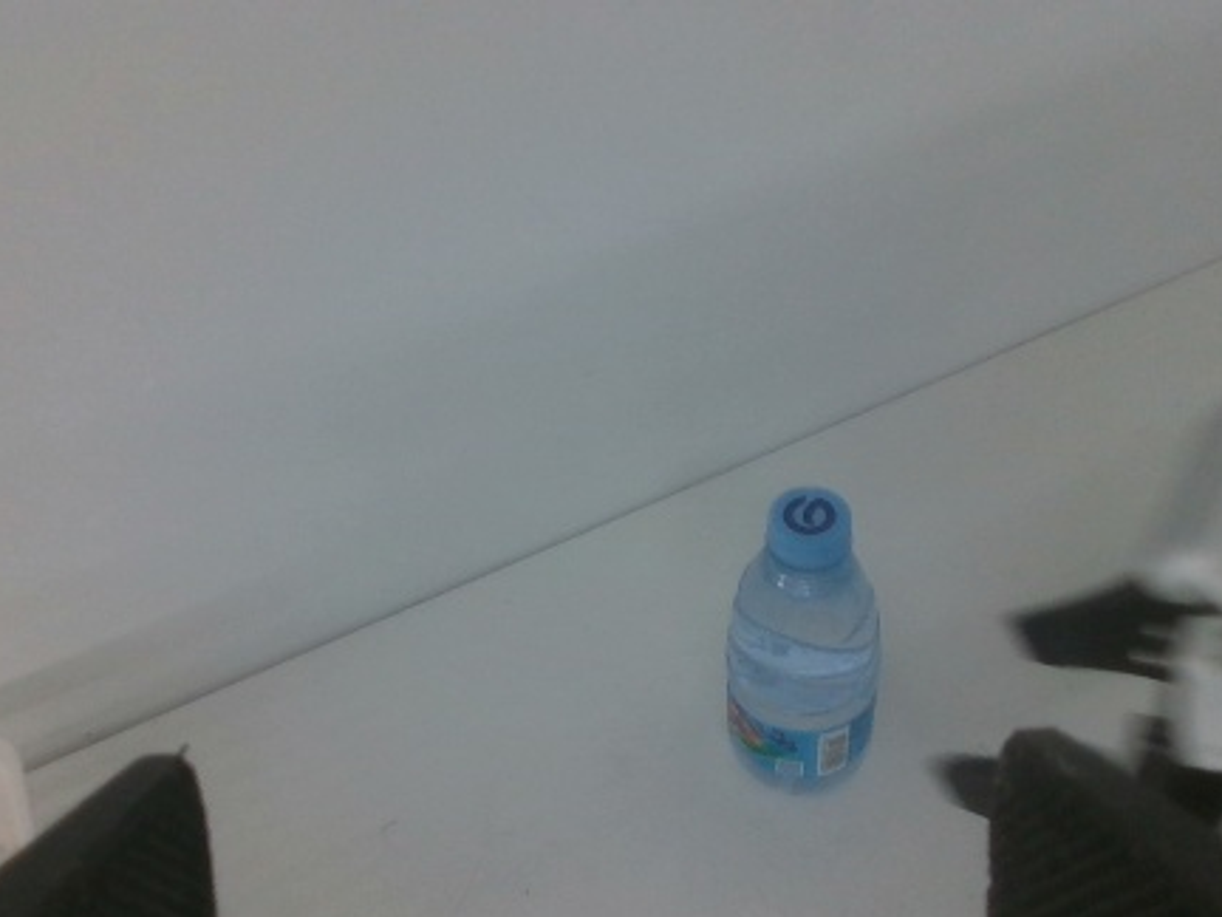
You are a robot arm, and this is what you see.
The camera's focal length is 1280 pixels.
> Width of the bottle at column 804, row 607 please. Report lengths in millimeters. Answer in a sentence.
A gripper closing on the bottle at column 804, row 607 needs an opening of about 60 millimeters.
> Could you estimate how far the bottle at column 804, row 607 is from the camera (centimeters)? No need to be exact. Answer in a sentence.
Relative to the camera, the bottle at column 804, row 607 sits at a depth of 50 centimeters.
